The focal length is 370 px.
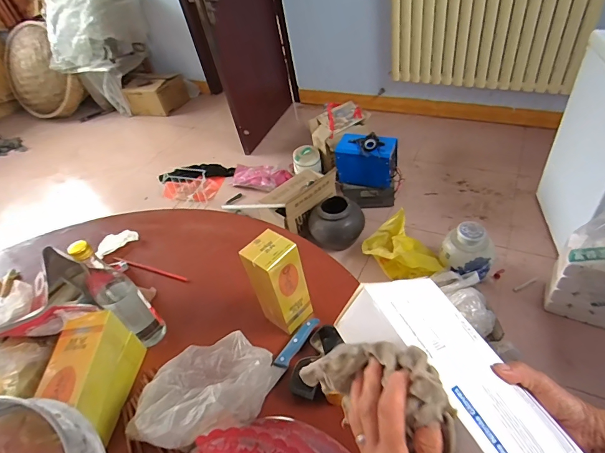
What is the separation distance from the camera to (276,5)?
2569 millimetres

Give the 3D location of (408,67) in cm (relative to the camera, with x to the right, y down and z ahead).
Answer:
(69.1, -103.6, 236.8)

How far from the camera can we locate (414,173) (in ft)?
7.343

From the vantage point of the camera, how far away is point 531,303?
143.5 cm

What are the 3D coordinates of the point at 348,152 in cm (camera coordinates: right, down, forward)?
(22.9, -36.1, 181.2)

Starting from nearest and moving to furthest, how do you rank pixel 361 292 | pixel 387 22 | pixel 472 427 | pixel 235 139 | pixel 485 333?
pixel 472 427, pixel 361 292, pixel 485 333, pixel 387 22, pixel 235 139

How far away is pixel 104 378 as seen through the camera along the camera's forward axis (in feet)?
2.115

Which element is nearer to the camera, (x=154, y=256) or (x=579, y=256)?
(x=154, y=256)

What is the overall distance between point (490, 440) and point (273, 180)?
1.998 metres

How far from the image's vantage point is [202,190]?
226.3 cm

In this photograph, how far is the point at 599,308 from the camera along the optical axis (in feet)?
4.198

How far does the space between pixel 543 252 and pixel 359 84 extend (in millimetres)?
1742

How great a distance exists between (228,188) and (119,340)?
170.4 cm

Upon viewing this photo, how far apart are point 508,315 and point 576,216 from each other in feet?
1.763

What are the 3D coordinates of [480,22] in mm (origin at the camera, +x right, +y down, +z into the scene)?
(1025, -1182, 2060)

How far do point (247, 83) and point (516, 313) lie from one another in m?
1.930

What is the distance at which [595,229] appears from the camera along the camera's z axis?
1154 mm

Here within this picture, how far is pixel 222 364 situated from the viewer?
25.18 inches

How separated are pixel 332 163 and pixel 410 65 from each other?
2.933ft

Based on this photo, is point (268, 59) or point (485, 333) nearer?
point (485, 333)

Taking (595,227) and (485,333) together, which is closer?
(595,227)

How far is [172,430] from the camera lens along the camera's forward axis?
1.765ft

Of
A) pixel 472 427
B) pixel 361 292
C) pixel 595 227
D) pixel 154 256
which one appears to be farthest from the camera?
pixel 595 227
